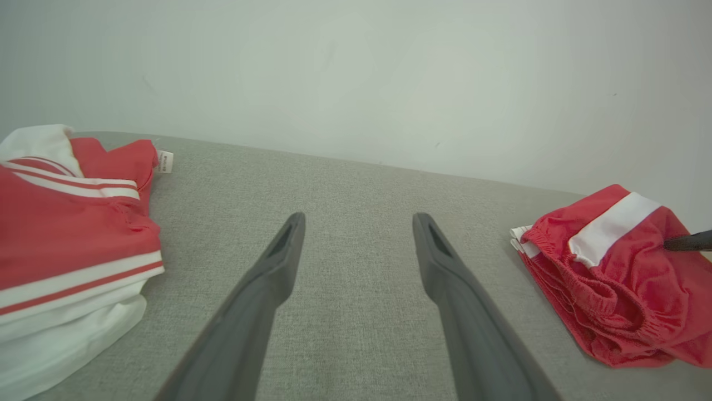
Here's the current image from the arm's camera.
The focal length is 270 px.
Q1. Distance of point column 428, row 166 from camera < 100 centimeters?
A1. yep

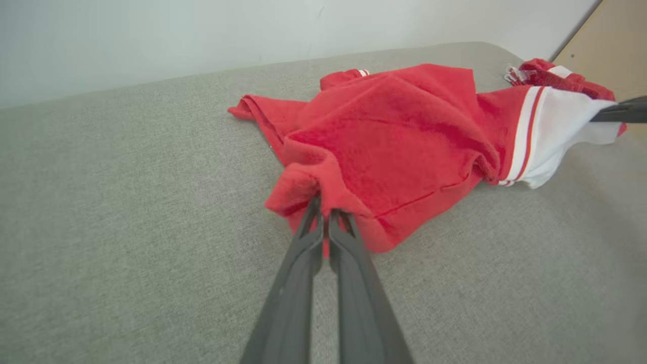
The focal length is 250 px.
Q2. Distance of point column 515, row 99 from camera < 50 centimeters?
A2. yep

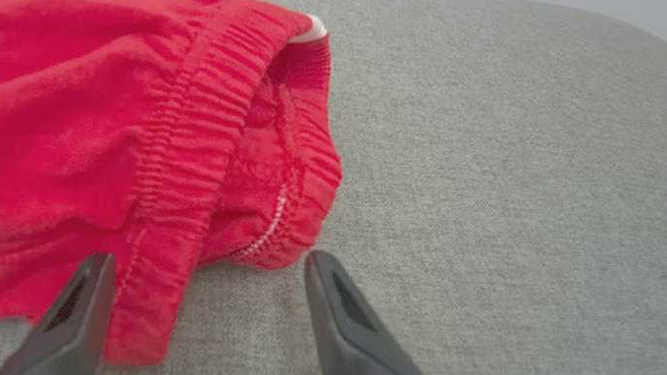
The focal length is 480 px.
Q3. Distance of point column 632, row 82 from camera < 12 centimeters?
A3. nope

